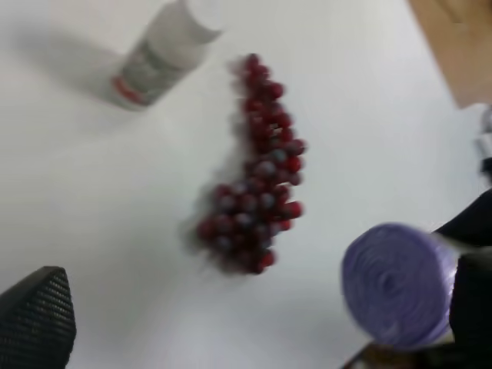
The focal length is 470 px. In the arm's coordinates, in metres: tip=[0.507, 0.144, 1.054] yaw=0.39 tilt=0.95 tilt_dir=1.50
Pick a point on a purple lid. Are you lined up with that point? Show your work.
Purple lid: at (398, 269)
Spot straight below the gripper: (37, 362)
Offset right in the image ≈ 0.121 m
Offset up in the image ≈ 0.031 m
Image right, in the arm's axes = (cos(yaw), sin(yaw)) = (cos(0.39), sin(0.39)) = (0.925, 0.380)
Image up, in the arm's axes = (-sin(yaw), cos(yaw)) = (-0.380, 0.925)
Move = offset right × image right + offset up × image up = 0.121 × (0.925, 0.380) + 0.031 × (-0.380, 0.925) = (0.100, 0.075) m
Goal = tip + move = (0.507, 0.144) + (0.100, 0.075) = (0.607, 0.219) m
Length of the move = √(0.100² + 0.075²) = 0.125 m
Lined up (within 0.02 m)? 0.125 ≥ 0.02, so no
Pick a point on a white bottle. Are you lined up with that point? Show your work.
White bottle: at (171, 49)
Spot straight below the gripper: (37, 362)
Offset right in the image ≈ 0.046 m
Offset up in the image ≈ 0.228 m
Image right, in the arm's axes = (cos(yaw), sin(yaw)) = (cos(0.39), sin(0.39)) = (0.925, 0.380)
Image up, in the arm's axes = (-sin(yaw), cos(yaw)) = (-0.380, 0.925)
Move = offset right × image right + offset up × image up = 0.046 × (0.925, 0.380) + 0.228 × (-0.380, 0.925) = (-0.044, 0.228) m
Goal = tip + move = (0.507, 0.144) + (-0.044, 0.228) = (0.463, 0.372) m
Length of the move = √((-0.044)² + 0.228²) = 0.232 m
Lined up (within 0.02 m)? 0.232 ≥ 0.02, so no
